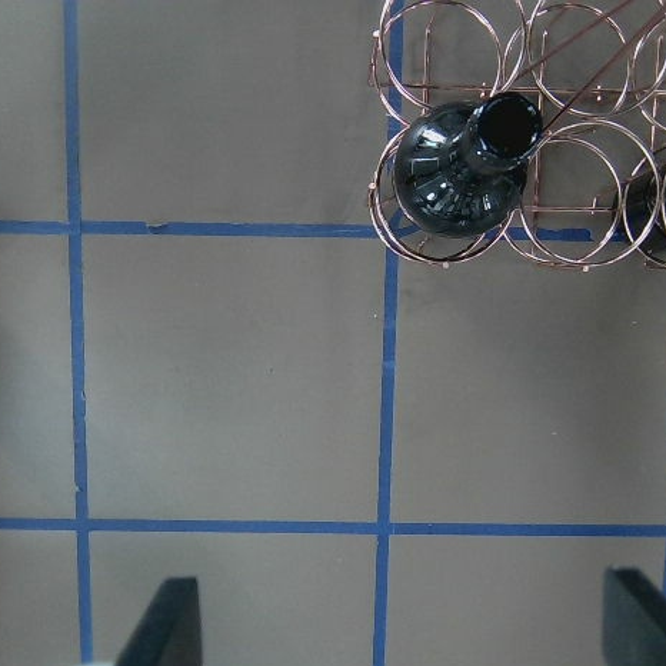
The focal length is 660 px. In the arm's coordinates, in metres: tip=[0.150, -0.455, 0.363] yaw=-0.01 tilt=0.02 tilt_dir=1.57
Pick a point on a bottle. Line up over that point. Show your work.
Bottle: pixel (492, 153)
Spot straight below the gripper: (364, 383)
Error right in the image ≈ 0.045 m
Error up in the image ≈ 0.124 m
Image right, in the arm's axes = (cos(yaw), sin(yaw)) = (cos(-0.01), sin(-0.01)) = (1.000, -0.010)
Image up, in the arm's axes = (-sin(yaw), cos(yaw)) = (0.010, 1.000)
Move = error right · image right + error up · image up = 0.045 · (1.000, -0.010) + 0.124 · (0.010, 1.000) = (0.046, 0.124) m
Target = tip + move = (0.150, -0.455) + (0.046, 0.124) = (0.196, -0.331) m
Distance to move = √(0.046² + 0.124²) = 0.132 m
Lined up to begin with (within 0.02 m)? 0.132 ≥ 0.02, so no
